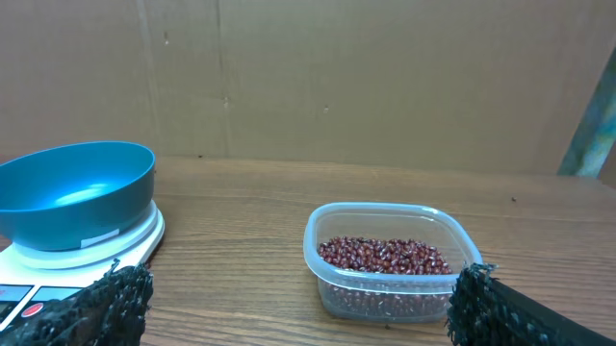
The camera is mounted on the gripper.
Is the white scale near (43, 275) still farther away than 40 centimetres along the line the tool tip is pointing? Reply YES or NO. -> NO
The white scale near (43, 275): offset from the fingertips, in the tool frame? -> left by 26.0 centimetres / down by 15.0 centimetres / forward by 16.3 centimetres
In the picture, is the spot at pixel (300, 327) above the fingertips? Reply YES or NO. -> NO
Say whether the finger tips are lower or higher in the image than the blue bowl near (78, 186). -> lower
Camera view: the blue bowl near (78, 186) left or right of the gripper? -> left
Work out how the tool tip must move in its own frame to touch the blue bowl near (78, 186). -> left by 29.7 centimetres / down by 11.5 centimetres / forward by 28.4 centimetres
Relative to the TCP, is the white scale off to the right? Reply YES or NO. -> NO
